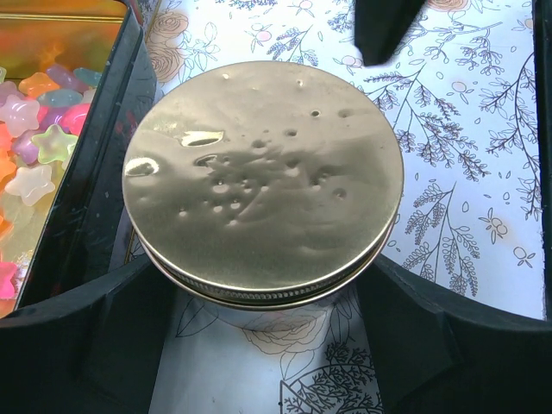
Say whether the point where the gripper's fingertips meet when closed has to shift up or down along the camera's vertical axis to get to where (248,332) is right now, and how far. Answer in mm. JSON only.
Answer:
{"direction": "down", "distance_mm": 32}

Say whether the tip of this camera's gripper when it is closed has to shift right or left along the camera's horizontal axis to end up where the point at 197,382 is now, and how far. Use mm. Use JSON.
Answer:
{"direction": "left", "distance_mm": 26}

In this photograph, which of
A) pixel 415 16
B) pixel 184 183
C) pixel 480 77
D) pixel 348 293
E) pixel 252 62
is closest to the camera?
pixel 415 16

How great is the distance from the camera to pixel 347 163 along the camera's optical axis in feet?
0.311

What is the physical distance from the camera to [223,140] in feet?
0.330

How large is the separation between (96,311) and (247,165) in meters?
0.053

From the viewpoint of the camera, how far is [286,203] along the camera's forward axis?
0.090 meters

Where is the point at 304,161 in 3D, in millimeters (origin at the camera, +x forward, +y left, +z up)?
(96, -10, 14)

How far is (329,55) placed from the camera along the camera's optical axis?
0.717 feet

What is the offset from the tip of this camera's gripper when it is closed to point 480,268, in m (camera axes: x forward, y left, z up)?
(0.002, -0.097, -0.008)

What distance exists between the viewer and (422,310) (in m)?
0.083

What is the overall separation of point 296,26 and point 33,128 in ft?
0.575

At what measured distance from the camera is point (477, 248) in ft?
0.510

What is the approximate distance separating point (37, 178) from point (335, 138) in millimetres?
148

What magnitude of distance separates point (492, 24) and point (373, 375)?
0.822 feet

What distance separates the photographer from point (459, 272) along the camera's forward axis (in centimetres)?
15.0

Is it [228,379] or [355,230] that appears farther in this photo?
[228,379]

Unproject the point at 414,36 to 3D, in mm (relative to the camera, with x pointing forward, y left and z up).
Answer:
(228, -99, 118)

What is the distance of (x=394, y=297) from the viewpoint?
0.332ft

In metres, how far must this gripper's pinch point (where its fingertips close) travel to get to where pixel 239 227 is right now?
0.063

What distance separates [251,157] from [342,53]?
0.160 m

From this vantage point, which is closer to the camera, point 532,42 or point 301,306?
point 301,306

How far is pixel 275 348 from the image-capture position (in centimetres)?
13.5

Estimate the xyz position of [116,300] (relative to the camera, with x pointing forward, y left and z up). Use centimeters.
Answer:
(8.9, 4.0, -2.4)

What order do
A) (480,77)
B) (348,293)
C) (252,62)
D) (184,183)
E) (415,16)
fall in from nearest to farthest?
(415,16)
(184,183)
(252,62)
(348,293)
(480,77)

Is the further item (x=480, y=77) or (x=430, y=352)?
(x=480, y=77)

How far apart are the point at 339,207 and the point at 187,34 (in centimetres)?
19.6
